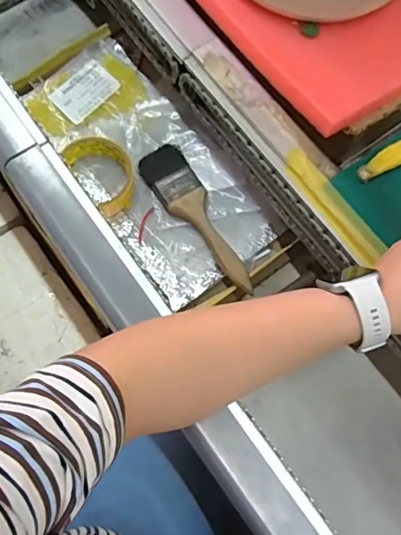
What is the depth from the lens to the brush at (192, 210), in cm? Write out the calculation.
Edges: (150, 152), (252, 294)
Actual size across the view ≈ 19.1 cm
Size in the image = √((252 - 150)² + (294 - 152)²) = 175 px
Focal length ≈ 490 px
Depth = focal length × actual size / size in the image = 490 × 19.1 / 175 = 53.5 cm
